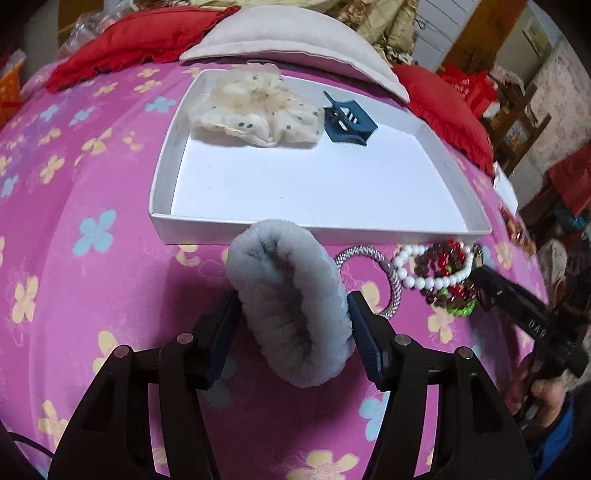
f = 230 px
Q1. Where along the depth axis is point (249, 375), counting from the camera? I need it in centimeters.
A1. 10.7

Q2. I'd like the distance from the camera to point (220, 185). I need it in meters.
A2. 0.159

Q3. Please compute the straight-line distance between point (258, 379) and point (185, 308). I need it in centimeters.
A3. 5.6

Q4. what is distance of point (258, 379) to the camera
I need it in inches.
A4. 4.2

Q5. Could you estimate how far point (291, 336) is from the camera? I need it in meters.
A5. 0.091

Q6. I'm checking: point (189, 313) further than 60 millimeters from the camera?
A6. yes

